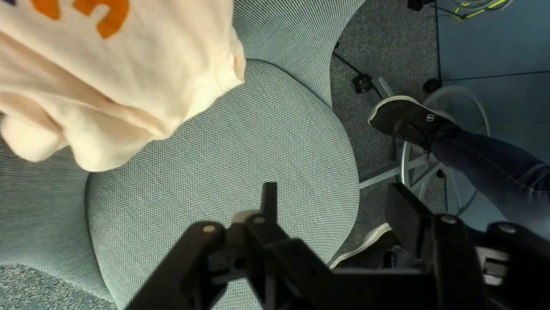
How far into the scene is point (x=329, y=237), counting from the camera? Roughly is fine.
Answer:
Around 58 centimetres
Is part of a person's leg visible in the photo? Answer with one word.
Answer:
Yes
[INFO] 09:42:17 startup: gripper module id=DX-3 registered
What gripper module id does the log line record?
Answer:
The gripper module id is DX-3.
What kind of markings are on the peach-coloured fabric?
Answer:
Orange and dark letter-like shapes
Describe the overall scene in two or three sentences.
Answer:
A camera looks down past a black gripper at a grey upholstered chair with a peach-coloured cloth draped over it. To the right, a person's leg in dark trousers and a black shoe is visible near metal chair legs. The floor is covered with grey carpet.
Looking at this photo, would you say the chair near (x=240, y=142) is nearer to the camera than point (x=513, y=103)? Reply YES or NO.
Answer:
YES
